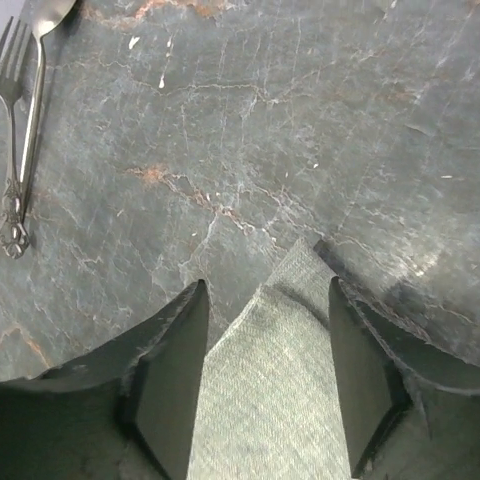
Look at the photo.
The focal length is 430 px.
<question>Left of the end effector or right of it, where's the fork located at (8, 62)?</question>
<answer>left</answer>
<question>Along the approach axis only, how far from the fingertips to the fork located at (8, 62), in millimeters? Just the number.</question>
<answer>267</answer>
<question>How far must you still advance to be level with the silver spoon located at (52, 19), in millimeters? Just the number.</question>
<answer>258</answer>
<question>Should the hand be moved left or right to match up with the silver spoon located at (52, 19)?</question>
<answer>left</answer>
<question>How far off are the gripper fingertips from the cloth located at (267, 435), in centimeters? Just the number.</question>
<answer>8.0</answer>
